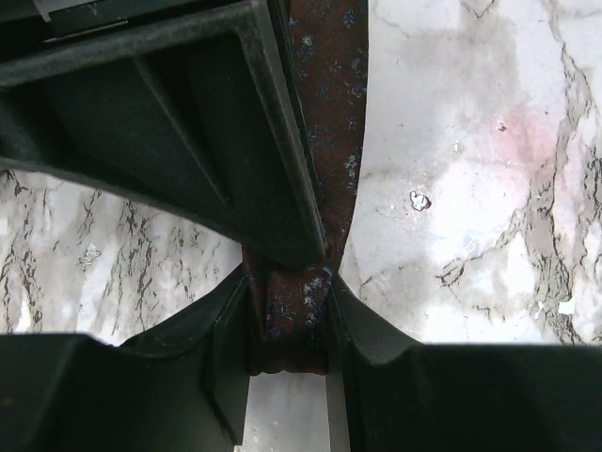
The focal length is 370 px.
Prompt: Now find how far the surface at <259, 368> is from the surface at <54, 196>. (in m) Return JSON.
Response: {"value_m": 0.115}

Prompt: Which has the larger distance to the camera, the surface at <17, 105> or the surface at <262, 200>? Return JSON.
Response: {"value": "surface at <262, 200>"}

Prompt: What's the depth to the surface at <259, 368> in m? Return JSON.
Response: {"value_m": 0.119}

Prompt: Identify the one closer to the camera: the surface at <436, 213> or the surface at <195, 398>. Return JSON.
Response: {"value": "surface at <195, 398>"}

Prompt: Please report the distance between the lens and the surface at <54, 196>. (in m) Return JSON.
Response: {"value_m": 0.155}

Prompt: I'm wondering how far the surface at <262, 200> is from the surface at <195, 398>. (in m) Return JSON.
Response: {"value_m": 0.054}

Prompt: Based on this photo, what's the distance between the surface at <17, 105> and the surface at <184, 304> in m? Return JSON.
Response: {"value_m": 0.096}

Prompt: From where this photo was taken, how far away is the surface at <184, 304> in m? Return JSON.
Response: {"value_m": 0.152}

